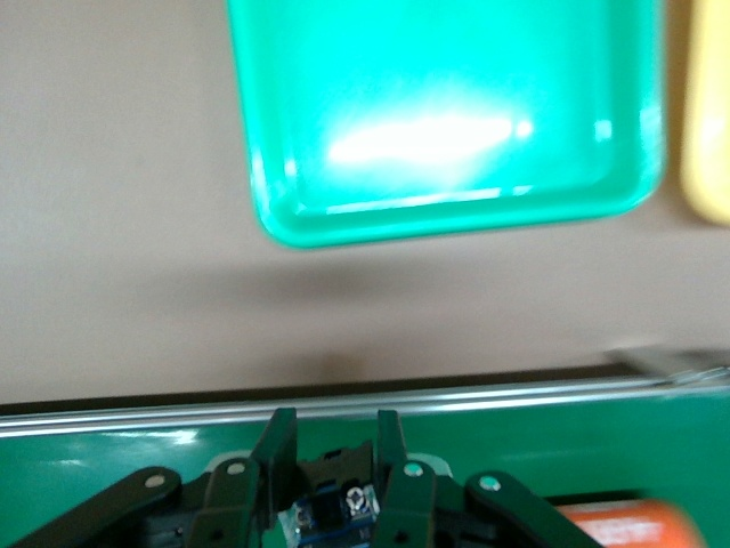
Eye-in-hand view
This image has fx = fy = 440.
The depth at the spot at (351, 391) is 31 centimeters.
The distance of the spot at (443, 343) from the spot at (475, 220) is about 9 centimeters.
Along the camera's viewing axis, the spot at (423, 115) is 29 centimeters out.
The vector from the spot at (423, 115) to the spot at (390, 315) has a length of 13 centimeters.
